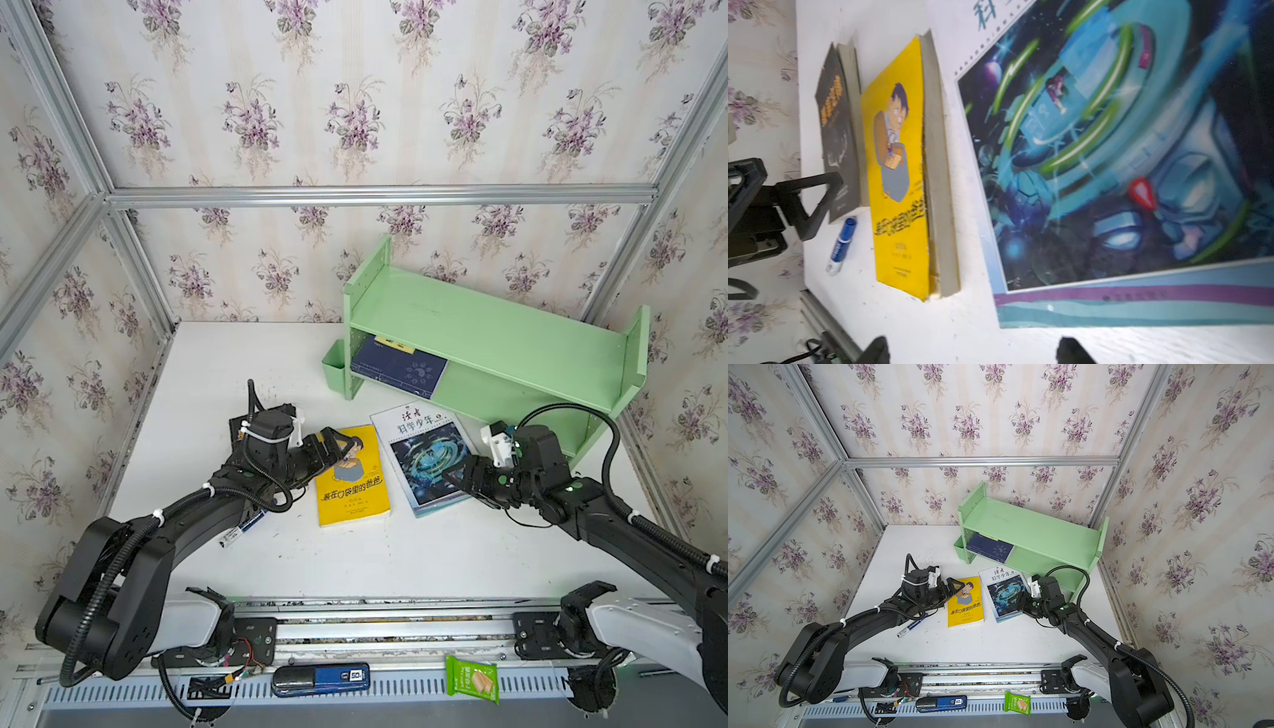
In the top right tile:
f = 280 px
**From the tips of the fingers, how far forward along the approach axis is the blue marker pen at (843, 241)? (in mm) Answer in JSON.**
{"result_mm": 283}

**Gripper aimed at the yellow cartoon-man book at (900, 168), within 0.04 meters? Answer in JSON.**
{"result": false}

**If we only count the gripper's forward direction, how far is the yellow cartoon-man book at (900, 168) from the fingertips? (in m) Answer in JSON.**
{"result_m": 0.195}

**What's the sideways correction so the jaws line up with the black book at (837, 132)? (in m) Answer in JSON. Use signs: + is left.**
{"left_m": 0.189}

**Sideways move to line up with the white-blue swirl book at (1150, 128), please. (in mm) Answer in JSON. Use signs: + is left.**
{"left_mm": -83}

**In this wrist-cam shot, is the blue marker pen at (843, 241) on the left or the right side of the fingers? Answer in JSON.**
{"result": "left"}

